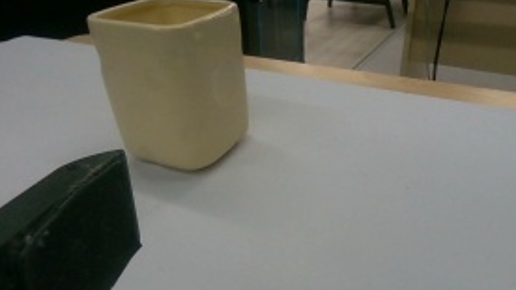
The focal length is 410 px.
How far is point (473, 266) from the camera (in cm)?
22.8
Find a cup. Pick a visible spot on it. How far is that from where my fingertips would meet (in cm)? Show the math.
Where the fingertips would meet: at (339, 197), depth ≈ 11.2 cm
Cup: at (167, 38), depth ≈ 25.2 cm
Forward = object depth - fingertip depth = 25.2 - 11.2 = 14.0 cm
Right of the fingertips ≈ -9.6 cm
Down from the fingertips ≈ -9.1 cm
Straight-line distance = sqrt(forward^2 + right^2 + down^2) = sqrt(14.0^2 + (-9.6)^2 + (-9.1)^2) = 19.3 cm
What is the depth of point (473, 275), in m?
0.222
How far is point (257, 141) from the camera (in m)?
0.358
